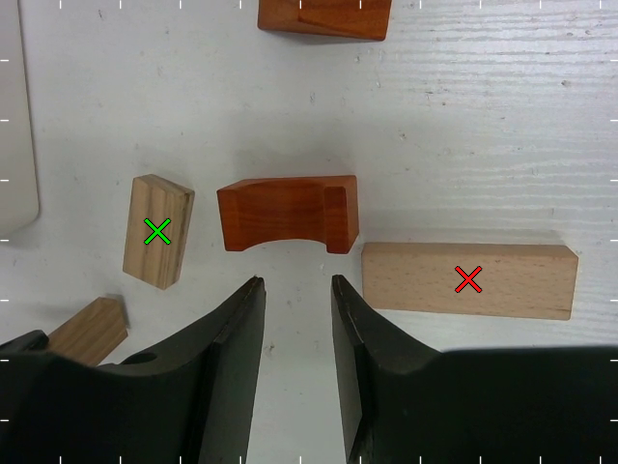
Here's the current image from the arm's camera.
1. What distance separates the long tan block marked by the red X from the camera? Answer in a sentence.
The range from the camera to the long tan block marked by the red X is 17 cm.
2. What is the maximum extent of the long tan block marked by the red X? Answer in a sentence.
From one end to the other, the long tan block marked by the red X is roughly 9 cm.
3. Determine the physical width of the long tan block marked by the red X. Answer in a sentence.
The span of the long tan block marked by the red X from edge to edge is 3 cm.
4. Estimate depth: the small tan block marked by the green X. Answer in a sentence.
The small tan block marked by the green X appears at a camera distance of 21 cm.
